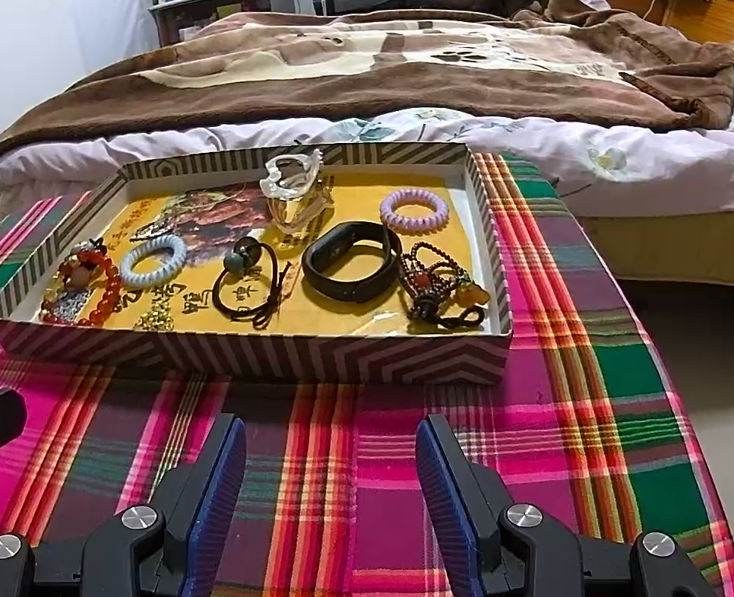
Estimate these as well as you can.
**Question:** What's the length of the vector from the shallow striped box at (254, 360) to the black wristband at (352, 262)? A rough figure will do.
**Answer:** 11 cm

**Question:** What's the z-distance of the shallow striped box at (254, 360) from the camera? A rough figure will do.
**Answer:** 22 cm

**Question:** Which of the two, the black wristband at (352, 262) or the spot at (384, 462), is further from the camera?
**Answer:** The black wristband at (352, 262)

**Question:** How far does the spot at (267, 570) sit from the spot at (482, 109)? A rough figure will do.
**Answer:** 73 cm

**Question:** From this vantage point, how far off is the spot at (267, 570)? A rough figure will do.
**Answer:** 16 cm

